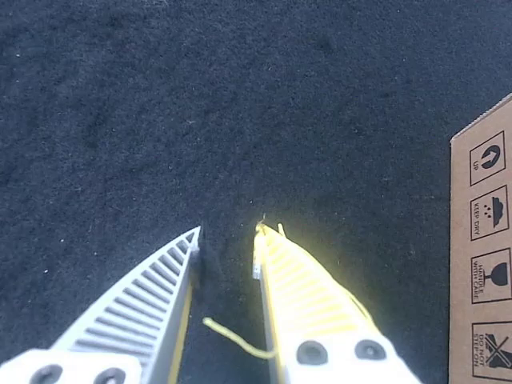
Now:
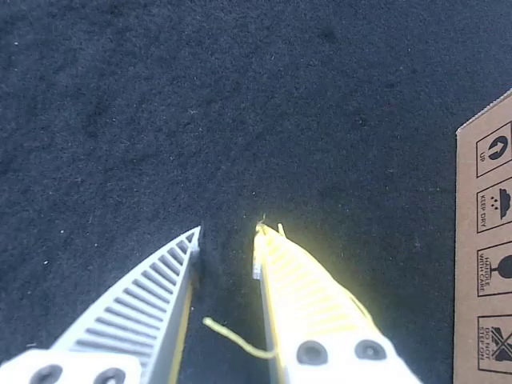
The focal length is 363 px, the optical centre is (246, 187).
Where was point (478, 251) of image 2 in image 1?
[472, 259]
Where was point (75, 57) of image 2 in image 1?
[76, 68]
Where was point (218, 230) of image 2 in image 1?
[216, 239]
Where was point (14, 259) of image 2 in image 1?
[15, 268]
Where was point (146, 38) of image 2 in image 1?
[145, 49]
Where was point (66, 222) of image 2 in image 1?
[66, 231]
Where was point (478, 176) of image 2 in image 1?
[471, 184]
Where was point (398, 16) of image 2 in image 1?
[392, 27]
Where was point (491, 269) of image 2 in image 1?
[485, 276]
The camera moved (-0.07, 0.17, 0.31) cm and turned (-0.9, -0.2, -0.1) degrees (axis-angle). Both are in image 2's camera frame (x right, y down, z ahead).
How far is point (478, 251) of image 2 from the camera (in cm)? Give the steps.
In image 1: (472, 259)
Lens distortion: small
Corrected for the turn = (472, 259) rotated by (0.9, 0.2, 0.1) degrees = (473, 254)
Parallax in x = 473 − 478 = -5 px, too small to triangulate
Depth ≈ 18.2 cm
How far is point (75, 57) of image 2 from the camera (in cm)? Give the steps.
In image 1: (76, 68)
Lens distortion: small
Corrected for the turn = (76, 68) rotated by (0.9, 0.2, 0.1) degrees = (77, 62)
Parallax in y = 62 − 57 = 5 px, too small to triangulate
Depth ≈ 19.8 cm
